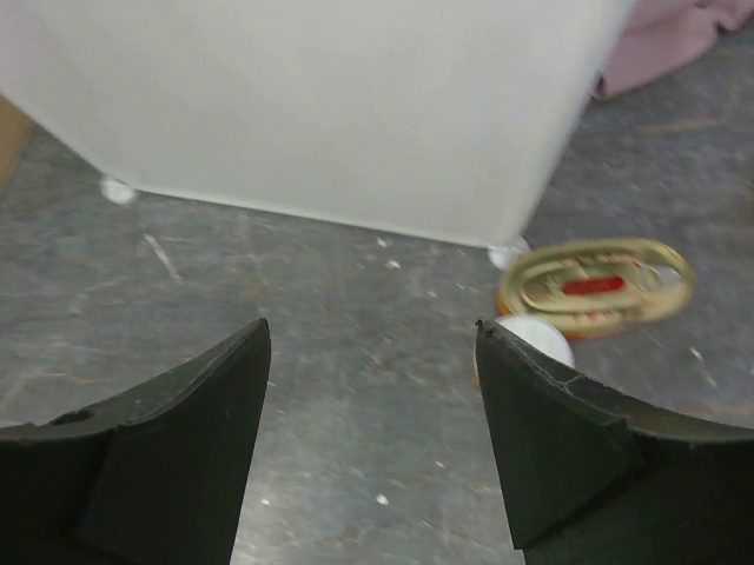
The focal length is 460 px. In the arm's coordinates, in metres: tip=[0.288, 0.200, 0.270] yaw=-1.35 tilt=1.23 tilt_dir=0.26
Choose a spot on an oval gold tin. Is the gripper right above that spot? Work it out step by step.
Oval gold tin: pixel (593, 287)
Spot straight below the gripper: (409, 404)
Offset right in the picture ≈ 0.151 m
Offset up in the picture ≈ 0.084 m
Picture right, in the arm's axes = (cos(yaw), sin(yaw)) = (cos(-1.35), sin(-1.35)) = (0.219, -0.976)
Picture up, in the arm's axes = (-sin(yaw), cos(yaw)) = (0.976, 0.219)
Move = offset right · picture right + offset up · picture up = 0.151 · (0.219, -0.976) + 0.084 · (0.976, 0.219) = (0.115, -0.129) m
Goal = tip + move = (0.288, 0.200) + (0.115, -0.129) = (0.403, 0.071) m
Length of the move = √(0.115² + (-0.129)²) = 0.173 m
Lined up (within 0.02 m)? 0.173 ≥ 0.02, so no
